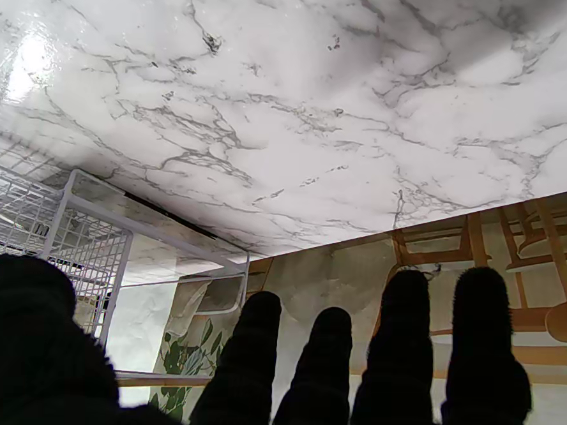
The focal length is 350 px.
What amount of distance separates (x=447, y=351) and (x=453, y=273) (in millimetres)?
122

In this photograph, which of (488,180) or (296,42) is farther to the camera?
(488,180)

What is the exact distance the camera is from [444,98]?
0.689 feet

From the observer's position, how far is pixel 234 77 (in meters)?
0.21

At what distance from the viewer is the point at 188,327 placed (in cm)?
97.6

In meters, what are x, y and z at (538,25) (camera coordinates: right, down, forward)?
(0.121, -0.089, 0.163)

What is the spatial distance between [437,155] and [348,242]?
469 millimetres

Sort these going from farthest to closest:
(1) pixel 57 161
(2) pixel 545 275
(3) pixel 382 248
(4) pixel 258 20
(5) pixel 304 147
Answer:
(3) pixel 382 248 > (2) pixel 545 275 > (1) pixel 57 161 > (5) pixel 304 147 > (4) pixel 258 20

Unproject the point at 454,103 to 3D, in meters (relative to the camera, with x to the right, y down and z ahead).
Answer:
(0.105, -0.067, 0.212)

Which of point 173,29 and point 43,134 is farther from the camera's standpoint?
point 43,134

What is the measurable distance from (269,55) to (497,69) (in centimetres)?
12.5

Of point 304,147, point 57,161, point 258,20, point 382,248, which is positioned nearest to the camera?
point 258,20

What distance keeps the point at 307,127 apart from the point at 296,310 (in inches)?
21.05

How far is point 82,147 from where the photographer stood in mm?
296

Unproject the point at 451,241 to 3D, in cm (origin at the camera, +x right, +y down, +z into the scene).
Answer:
(28.1, 4.9, 56.5)

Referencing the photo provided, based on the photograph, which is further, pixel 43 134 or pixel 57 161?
pixel 57 161

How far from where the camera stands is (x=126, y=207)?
38.2cm

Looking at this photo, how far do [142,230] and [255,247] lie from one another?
16.1cm

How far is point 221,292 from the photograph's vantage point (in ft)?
3.14

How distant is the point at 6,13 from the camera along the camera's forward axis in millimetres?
187

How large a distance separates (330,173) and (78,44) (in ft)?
0.62

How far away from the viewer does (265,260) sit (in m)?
0.89

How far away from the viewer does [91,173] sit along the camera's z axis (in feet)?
1.10
